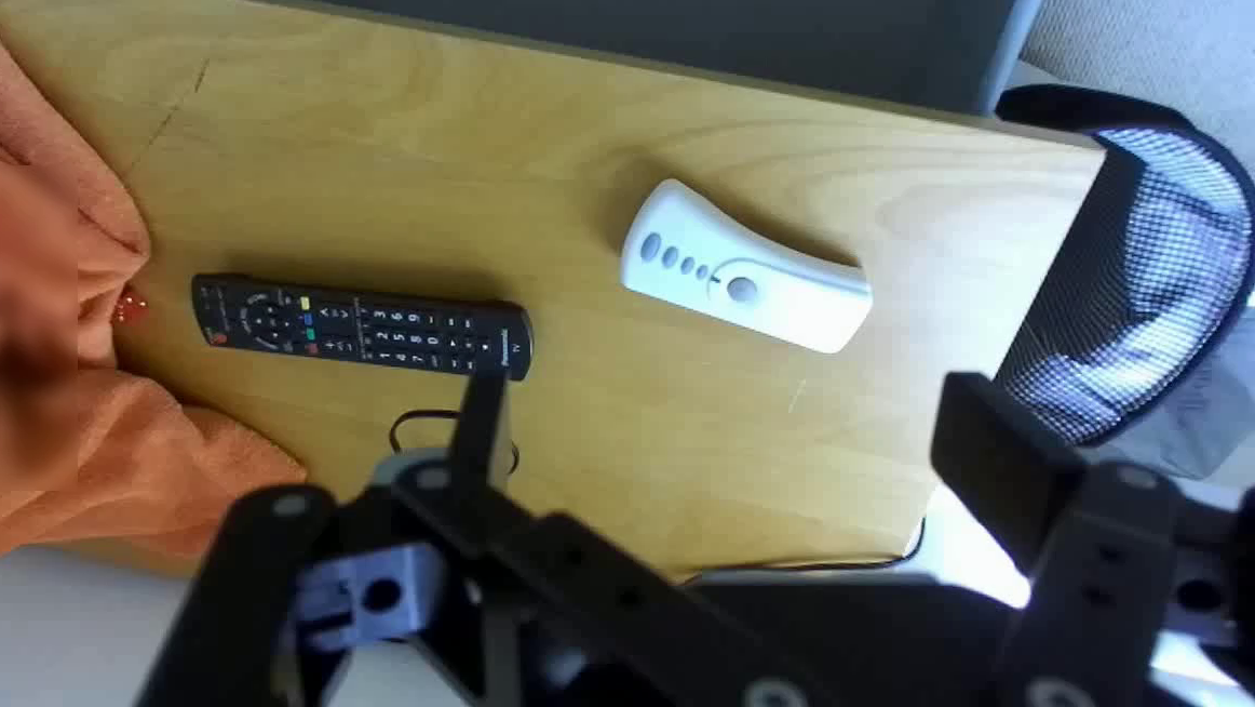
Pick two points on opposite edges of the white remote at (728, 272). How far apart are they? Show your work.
Actual size ≈ 13.0 cm
Endpoints: (631, 225), (854, 333)
Size in pixels = √((854 - 631)² + (333 - 225)²) = 248 px
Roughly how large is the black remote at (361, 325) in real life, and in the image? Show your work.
Actual size ≈ 21.3 cm
Endpoints: (193, 308), (531, 344)
Size in pixels = √((531 - 193)² + (344 - 308)²) = 340 px
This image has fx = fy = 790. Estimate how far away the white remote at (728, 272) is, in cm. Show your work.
Distance from the camera = focal length × actual size / size in pixels = 790 × 13.0 / 248 = 41.4 cm
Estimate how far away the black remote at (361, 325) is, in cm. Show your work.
Distance from the camera = focal length × actual size / size in pixels = 790 × 21.3 / 340 = 49.5 cm
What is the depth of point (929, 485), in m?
0.494
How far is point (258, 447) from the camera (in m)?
0.560
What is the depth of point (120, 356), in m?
0.557
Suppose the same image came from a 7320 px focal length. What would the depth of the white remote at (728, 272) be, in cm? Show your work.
Distance from the camera = focal length × actual size / size in pixels = 7320 × 13.0 / 248 = 383.7 cm
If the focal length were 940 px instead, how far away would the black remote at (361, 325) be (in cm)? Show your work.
Distance from the camera = focal length × actual size / size in pixels = 940 × 21.3 / 340 = 58.9 cm
